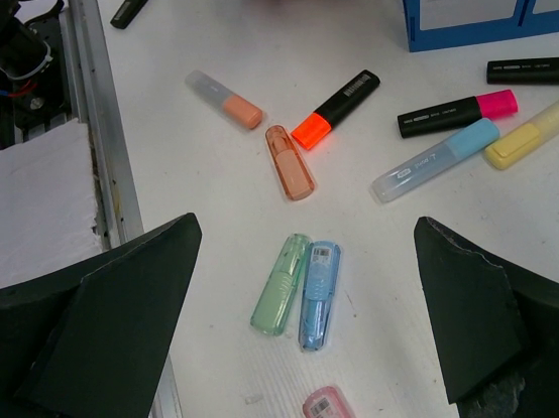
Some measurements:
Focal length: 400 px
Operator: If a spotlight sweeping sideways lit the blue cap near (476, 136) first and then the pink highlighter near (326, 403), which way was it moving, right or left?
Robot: Left
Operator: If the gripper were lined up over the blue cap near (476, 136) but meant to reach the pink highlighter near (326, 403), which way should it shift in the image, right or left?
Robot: Left
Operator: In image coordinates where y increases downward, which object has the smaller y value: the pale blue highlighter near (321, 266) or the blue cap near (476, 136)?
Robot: The blue cap
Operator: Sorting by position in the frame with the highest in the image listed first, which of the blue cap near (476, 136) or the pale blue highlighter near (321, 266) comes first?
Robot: The blue cap
